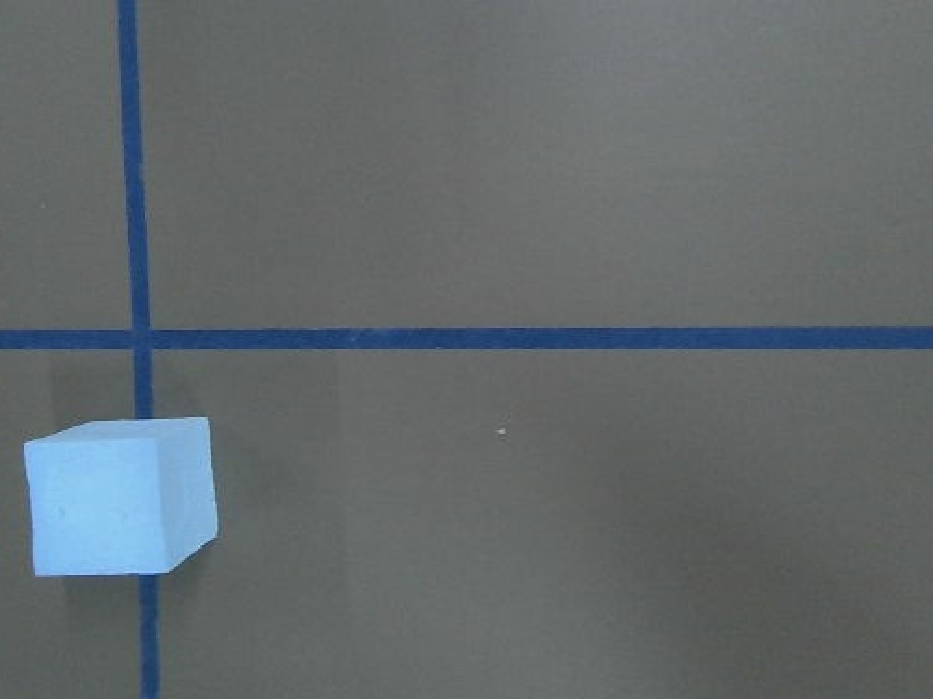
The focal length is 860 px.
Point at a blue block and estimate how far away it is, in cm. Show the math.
Pixel: (123, 492)
Opposite edges: (30, 501), (213, 494)
Size in the image = sqrt((213 - 30)^2 + (501 - 494)^2) = 183 px
True size ≈ 8.1 cm
Distance from the camera = focal length * true size / size in the image = 860 * 8.1 / 183 = 38.1 cm
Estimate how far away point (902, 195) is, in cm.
38.5
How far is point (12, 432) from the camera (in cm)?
44.1
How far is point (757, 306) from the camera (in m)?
0.394
